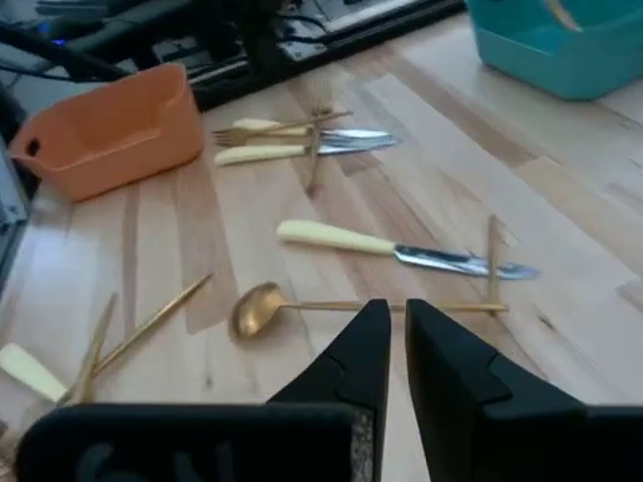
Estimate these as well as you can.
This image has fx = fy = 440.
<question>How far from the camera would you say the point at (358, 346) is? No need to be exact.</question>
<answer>8 cm.</answer>
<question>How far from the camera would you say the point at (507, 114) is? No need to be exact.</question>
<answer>44 cm.</answer>
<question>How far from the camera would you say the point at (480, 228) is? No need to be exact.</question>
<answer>34 cm.</answer>
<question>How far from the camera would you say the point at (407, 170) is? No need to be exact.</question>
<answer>42 cm.</answer>
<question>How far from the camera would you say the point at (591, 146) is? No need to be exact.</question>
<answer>37 cm.</answer>
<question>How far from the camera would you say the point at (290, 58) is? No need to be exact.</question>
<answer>66 cm.</answer>
